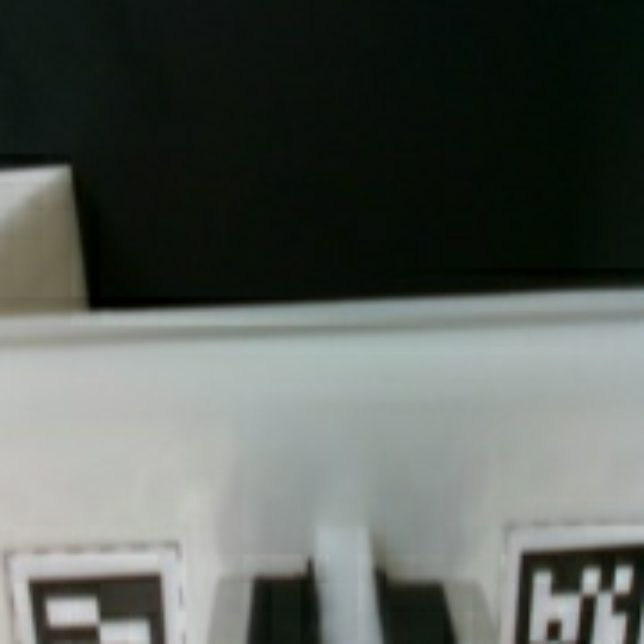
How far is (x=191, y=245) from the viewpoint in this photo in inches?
5.11

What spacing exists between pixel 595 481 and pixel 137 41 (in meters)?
0.106

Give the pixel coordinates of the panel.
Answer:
(295,427)

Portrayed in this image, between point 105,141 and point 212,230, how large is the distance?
26mm

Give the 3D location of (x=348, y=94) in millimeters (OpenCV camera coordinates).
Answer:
(6, -27, 121)

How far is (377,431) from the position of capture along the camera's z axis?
10.5 cm

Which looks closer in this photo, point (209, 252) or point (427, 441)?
point (427, 441)

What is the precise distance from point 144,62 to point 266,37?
0.027 metres

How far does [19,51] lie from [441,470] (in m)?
0.104

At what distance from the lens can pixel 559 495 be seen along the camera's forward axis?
110mm

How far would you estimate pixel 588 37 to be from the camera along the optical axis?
0.117 meters

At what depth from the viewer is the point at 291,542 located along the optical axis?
4.28 inches

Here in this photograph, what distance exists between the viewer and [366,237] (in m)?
0.127

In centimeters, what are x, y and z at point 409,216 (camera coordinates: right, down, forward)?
(1.9, -1.3, 12.5)

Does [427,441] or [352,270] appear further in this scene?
[352,270]

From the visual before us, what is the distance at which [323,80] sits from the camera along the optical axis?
0.121 meters

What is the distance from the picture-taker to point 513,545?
11.1cm
